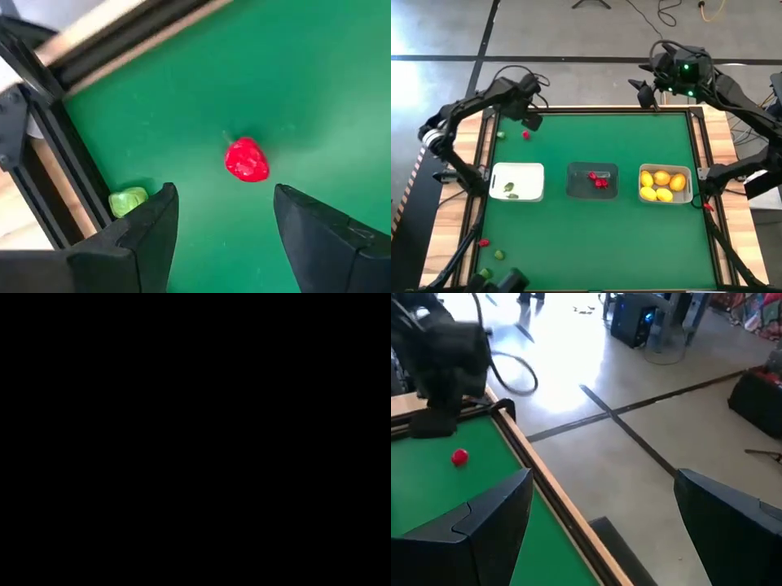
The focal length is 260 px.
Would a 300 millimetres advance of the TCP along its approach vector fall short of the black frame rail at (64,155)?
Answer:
nope
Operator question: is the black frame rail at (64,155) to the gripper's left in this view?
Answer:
yep
